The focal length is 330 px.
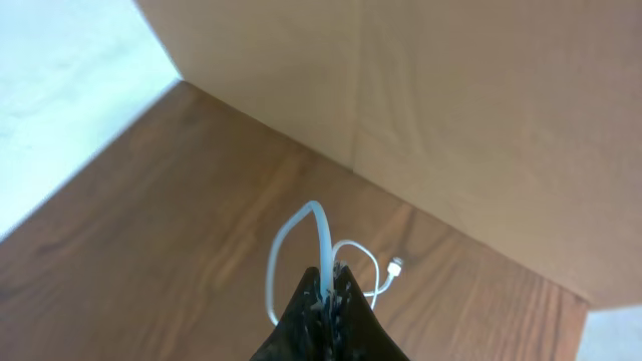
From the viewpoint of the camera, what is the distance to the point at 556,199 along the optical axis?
0.333m

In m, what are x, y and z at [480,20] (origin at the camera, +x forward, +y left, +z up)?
(0.238, -0.120, 0.117)

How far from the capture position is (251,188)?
1.824 ft

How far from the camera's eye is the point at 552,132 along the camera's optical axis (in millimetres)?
276

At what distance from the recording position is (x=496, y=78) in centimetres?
26.8

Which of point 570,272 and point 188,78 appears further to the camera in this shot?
point 188,78

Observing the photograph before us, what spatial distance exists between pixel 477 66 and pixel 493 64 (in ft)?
0.039

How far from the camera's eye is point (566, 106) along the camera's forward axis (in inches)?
9.88

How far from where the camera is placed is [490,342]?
0.436 m

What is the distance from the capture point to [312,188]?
0.553 m

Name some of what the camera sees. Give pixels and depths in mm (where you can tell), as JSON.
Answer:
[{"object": "tan panel", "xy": [452, 120], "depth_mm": 333}, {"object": "white cable", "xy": [323, 241]}]

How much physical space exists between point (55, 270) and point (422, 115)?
57.9cm

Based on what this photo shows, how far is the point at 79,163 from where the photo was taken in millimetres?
580

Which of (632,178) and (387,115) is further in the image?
(387,115)

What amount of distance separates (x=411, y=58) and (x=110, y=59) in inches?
19.74

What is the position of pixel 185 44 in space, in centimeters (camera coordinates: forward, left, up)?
(54.7, 22.5, 22.7)

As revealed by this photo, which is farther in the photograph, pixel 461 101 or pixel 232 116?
pixel 232 116

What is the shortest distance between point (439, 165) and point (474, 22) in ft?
0.639
